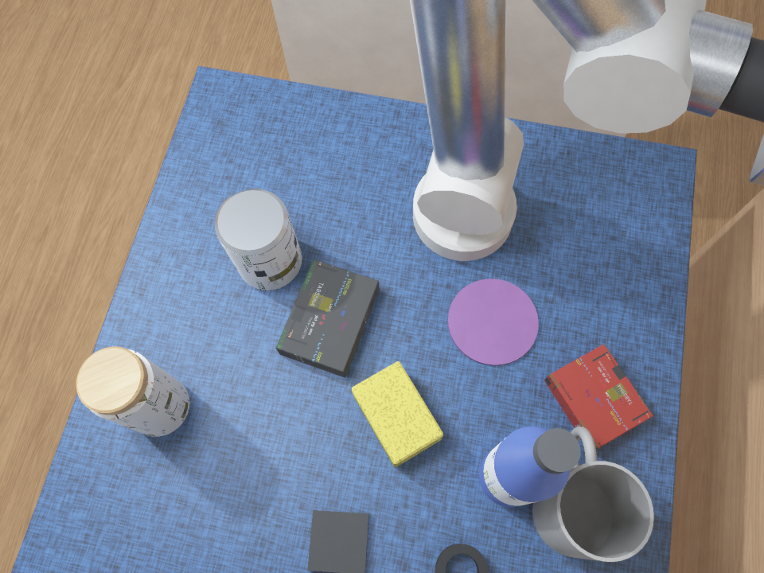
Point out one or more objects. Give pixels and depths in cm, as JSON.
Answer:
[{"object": "box", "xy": [598, 396], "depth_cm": 69.0}, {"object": "can", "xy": [259, 239], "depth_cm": 66.8}]

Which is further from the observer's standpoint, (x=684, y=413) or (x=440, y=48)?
(x=684, y=413)

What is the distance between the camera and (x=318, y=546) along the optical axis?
2.180 ft

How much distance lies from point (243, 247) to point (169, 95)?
1.224 metres

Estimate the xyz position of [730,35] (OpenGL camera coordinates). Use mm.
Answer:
(241, 173, -468)

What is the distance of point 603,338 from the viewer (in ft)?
2.422

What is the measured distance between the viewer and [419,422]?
26.42 inches

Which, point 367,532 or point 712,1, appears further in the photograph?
point 712,1

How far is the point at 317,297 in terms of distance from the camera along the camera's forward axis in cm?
73.1

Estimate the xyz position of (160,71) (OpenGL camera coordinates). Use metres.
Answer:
(-0.574, 0.557, -1.754)

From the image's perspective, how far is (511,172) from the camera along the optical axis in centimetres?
67.4

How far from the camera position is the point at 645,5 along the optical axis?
45.0 cm

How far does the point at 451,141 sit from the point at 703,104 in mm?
201

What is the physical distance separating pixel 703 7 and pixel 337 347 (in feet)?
1.460

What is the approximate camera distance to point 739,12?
5.827ft

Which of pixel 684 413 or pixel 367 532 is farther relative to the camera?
pixel 684 413

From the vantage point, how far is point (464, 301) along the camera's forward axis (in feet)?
2.468
